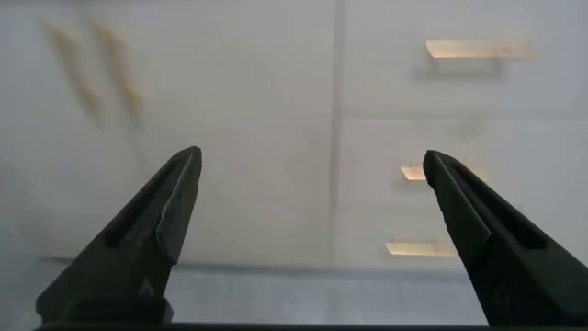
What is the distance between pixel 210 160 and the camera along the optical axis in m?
0.634

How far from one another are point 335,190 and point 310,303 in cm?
33.8

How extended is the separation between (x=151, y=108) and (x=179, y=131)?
0.208 feet

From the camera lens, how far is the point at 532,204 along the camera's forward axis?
69.0 centimetres

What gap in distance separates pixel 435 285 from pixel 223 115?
2.399 ft

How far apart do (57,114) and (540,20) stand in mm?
842

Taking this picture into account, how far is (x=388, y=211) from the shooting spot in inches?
28.32

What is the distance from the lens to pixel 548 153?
0.614 metres

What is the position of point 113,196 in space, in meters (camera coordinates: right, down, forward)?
(-0.408, 0.071, 0.678)

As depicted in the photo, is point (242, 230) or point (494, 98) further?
point (242, 230)

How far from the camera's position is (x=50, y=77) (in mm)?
512

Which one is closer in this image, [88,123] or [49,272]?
[88,123]

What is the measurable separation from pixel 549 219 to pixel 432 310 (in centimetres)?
36.4

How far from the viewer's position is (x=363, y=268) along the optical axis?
34.51 inches

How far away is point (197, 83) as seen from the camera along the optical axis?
1.716 feet

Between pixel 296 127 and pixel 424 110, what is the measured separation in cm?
23.7

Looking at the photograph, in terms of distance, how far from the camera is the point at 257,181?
0.662 m

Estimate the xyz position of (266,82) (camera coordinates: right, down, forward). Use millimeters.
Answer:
(-45, -144, 521)

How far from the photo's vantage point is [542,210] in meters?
0.701

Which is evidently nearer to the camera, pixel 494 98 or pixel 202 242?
pixel 494 98

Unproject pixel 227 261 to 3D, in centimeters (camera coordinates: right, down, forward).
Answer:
(-18.8, 27.7, 85.9)
